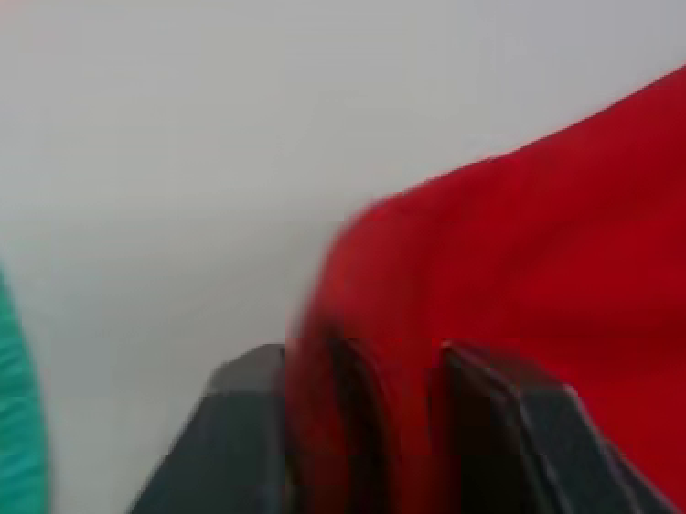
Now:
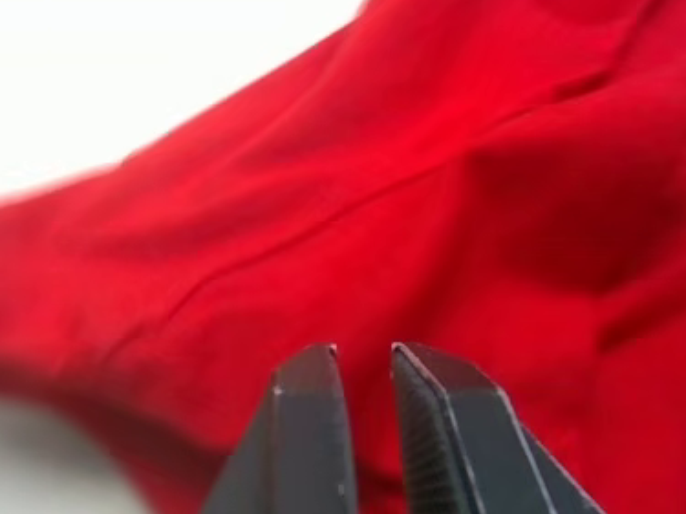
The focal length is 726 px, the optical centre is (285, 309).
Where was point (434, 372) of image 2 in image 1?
on the gripper
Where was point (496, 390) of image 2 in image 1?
on the gripper
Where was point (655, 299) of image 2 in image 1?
out of view
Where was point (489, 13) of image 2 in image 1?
out of view
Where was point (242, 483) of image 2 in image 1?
on the gripper
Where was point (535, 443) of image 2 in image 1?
on the gripper
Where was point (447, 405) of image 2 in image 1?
on the gripper
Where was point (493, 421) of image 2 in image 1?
on the gripper
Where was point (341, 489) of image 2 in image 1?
on the gripper
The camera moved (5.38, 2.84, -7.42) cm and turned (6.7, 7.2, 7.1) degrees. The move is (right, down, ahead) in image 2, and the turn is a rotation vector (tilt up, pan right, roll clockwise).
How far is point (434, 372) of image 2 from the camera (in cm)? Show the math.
Match in image 1: it moves with the camera, so can't triangulate
Estimated depth ≈ 8.2 cm
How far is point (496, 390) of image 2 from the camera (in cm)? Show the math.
Match in image 1: it moves with the camera, so can't triangulate
Estimated depth ≈ 7.7 cm
